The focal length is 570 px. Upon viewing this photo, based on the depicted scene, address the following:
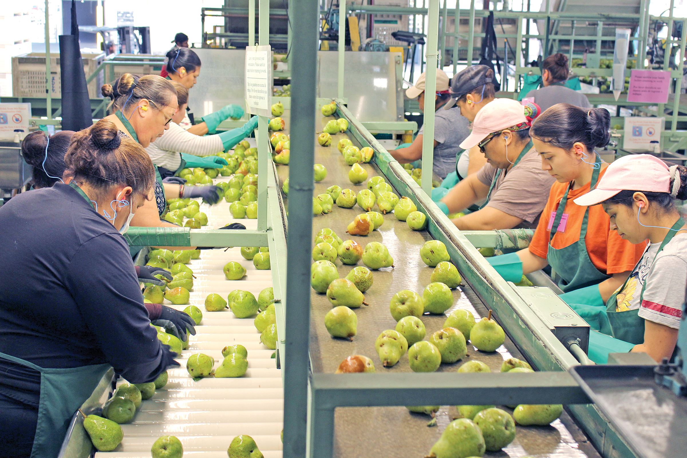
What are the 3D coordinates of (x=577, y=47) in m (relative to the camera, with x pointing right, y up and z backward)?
(5.56, 4.31, -13.60)

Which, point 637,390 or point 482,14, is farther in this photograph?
point 482,14

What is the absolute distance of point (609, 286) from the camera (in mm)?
2633

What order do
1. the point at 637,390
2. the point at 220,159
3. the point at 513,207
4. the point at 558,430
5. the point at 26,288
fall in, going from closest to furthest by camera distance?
1. the point at 637,390
2. the point at 558,430
3. the point at 26,288
4. the point at 513,207
5. the point at 220,159

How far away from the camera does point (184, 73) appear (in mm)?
5453

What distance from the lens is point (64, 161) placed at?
233 centimetres

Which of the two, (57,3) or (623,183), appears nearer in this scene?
(623,183)

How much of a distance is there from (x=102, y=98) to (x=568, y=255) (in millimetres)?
8560

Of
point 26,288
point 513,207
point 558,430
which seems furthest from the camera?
point 513,207

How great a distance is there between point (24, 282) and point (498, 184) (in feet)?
8.84

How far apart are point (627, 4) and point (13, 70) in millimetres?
10393

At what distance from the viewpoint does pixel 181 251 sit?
3.37 meters

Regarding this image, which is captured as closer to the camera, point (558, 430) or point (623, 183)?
point (558, 430)

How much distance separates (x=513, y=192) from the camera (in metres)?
3.30

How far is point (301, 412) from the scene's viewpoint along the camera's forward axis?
112cm

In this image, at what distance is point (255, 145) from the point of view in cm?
664

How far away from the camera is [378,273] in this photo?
238 cm

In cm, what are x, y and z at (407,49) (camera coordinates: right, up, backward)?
(143, 400, -1277)

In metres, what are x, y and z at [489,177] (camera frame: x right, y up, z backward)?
(1.00, 0.35, -3.90)

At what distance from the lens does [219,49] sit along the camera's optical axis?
7344 mm

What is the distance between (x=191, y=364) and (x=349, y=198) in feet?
4.27

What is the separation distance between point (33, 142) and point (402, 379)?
2349mm

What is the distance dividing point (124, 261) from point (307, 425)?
1.14m
